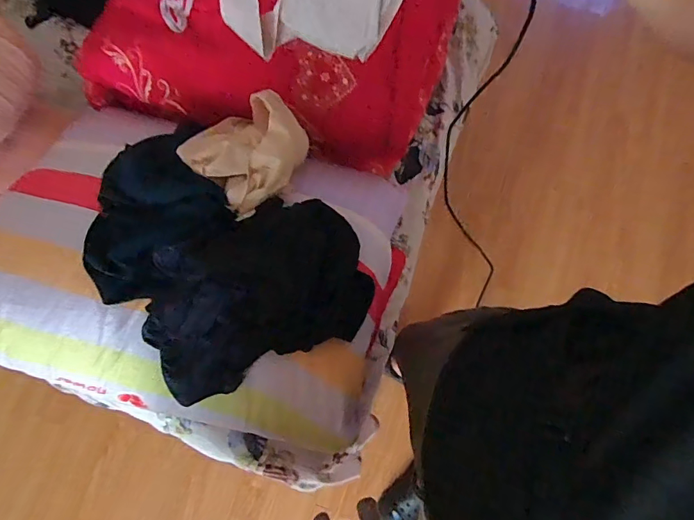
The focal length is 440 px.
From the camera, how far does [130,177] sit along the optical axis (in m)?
0.66

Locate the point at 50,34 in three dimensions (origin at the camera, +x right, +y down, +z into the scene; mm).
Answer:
(-704, -538, 1080)

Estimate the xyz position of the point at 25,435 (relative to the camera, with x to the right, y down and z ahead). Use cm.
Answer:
(-83.8, 46.0, 118.7)

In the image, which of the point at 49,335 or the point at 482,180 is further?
the point at 482,180

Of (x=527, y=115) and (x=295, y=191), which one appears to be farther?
(x=527, y=115)

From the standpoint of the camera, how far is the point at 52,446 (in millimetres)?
1196

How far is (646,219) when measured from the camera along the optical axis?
1.58 meters

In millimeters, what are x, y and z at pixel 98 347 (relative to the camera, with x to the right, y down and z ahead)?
(-347, 122, 631)

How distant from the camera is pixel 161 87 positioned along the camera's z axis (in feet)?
2.56

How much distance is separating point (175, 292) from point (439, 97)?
82.5cm

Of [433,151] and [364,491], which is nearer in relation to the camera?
[433,151]

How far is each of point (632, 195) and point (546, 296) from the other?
0.50 metres

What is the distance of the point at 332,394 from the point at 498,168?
1.24 meters

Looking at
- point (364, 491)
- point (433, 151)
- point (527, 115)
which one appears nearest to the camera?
point (433, 151)

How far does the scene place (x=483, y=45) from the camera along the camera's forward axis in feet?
3.82

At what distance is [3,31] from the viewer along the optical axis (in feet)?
2.50

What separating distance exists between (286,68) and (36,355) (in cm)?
57.3

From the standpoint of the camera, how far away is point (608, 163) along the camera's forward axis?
1.59 meters

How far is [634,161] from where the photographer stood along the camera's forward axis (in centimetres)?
157.5

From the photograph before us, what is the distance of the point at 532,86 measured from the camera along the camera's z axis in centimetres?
151.8

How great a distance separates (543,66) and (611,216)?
599 millimetres

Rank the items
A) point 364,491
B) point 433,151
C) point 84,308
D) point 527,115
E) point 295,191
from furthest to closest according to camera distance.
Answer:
point 527,115 > point 364,491 > point 433,151 > point 295,191 > point 84,308

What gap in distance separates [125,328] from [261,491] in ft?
2.90
